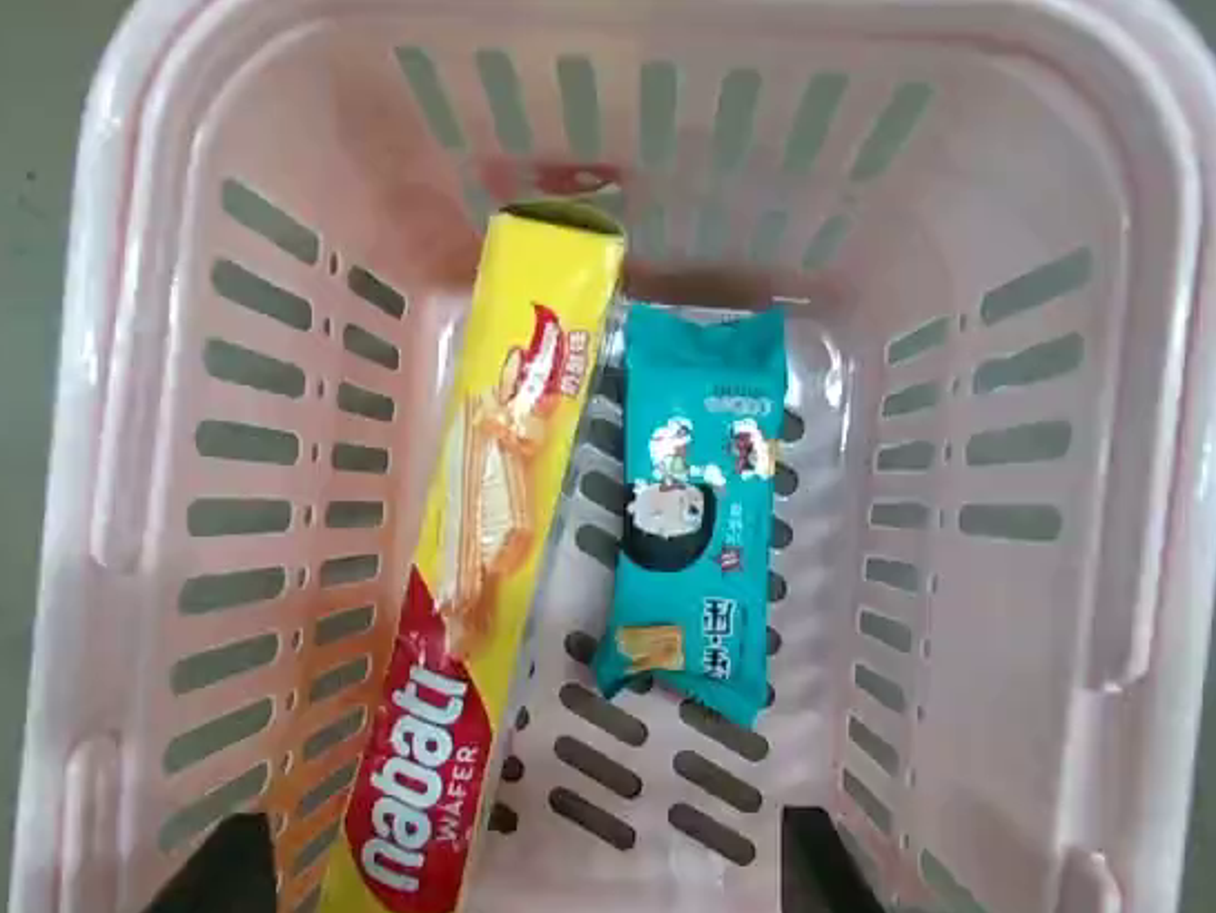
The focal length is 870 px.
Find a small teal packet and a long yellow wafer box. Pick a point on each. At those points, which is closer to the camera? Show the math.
Small teal packet: at (698, 504), depth ≈ 25.8 cm
Long yellow wafer box: at (477, 577), depth ≈ 20.2 cm
Depths: 20.2 < 25.8
Closer: long yellow wafer box
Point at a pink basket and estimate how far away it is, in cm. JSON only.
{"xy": [1170, 266], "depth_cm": 14.1}
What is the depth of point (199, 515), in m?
0.179
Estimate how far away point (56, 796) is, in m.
0.152
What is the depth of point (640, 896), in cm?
29.7
